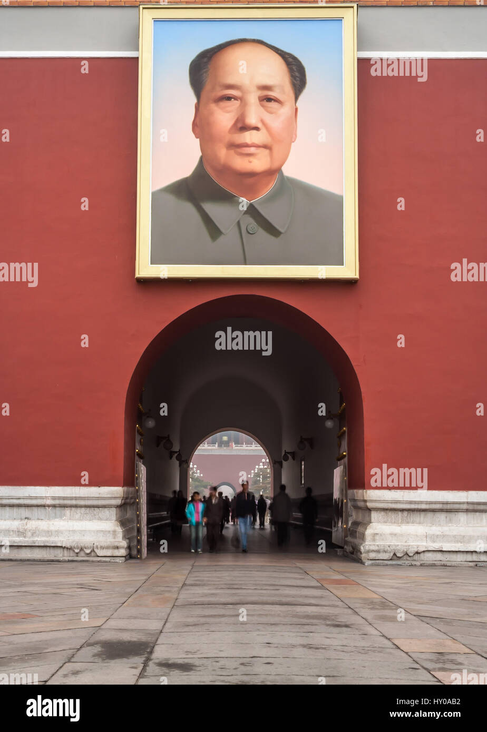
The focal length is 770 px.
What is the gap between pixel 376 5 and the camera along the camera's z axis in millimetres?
11172

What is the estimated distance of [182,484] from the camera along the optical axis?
2673cm

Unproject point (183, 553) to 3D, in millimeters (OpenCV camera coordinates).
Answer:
(-993, 3111, 12750)

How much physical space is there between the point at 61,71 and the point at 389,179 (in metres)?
4.97

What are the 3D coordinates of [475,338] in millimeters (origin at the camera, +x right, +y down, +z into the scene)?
(3216, -384, 10664)

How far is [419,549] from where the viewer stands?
9.99 m

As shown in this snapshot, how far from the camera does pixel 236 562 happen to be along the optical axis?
35.6ft

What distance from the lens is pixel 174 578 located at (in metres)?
8.44

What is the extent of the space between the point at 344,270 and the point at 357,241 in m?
0.44

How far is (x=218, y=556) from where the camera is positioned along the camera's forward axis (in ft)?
39.0

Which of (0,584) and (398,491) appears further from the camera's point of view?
(398,491)

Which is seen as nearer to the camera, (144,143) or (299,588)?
(299,588)

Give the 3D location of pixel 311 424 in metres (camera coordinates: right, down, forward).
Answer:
(1.60, 1.38, 18.19)

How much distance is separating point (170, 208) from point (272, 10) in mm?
3193

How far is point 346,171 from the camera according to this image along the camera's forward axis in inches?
420

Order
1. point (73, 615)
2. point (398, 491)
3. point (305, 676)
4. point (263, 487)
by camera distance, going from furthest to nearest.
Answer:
1. point (263, 487)
2. point (398, 491)
3. point (73, 615)
4. point (305, 676)

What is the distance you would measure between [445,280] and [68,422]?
5590 millimetres

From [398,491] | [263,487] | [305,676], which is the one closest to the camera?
[305,676]

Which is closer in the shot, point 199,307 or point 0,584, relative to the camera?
point 0,584

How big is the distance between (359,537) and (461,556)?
1.36m

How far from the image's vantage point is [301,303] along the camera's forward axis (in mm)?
10656

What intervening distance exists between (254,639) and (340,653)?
62 centimetres

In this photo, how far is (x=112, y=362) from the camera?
1059cm
